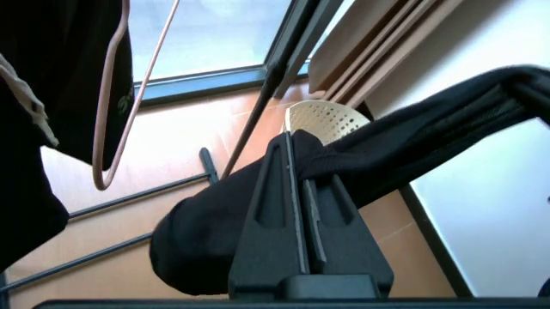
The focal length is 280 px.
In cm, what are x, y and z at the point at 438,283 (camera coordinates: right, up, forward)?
(78.9, -61.8, 130.6)

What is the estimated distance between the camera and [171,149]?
119.0cm

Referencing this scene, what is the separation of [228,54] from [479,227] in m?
1.353

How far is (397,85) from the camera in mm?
1160

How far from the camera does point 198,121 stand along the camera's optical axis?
128.1 centimetres

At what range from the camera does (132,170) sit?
110.6 cm

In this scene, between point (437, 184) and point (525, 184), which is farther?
point (437, 184)

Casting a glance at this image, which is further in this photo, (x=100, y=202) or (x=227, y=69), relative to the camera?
(x=227, y=69)

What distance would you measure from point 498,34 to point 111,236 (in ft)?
4.684

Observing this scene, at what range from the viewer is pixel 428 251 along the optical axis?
1362mm

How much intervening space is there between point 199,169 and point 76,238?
0.492 m

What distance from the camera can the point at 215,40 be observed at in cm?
126.4

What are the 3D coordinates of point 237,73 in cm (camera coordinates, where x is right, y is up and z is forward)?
(-17.7, 41.1, 142.4)

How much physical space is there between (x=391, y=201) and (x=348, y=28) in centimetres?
90.5

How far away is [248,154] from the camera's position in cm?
129.8

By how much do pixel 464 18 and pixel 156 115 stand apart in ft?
3.956

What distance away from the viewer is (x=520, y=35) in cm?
79.6

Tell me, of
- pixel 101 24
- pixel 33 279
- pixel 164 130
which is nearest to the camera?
pixel 101 24

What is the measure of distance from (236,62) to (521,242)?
1421mm

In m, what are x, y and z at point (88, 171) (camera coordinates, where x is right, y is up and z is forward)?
(-0.704, -0.067, 1.058)

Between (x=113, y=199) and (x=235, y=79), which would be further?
(x=235, y=79)

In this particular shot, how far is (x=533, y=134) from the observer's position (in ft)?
2.932

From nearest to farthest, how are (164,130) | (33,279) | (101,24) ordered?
(101,24), (33,279), (164,130)
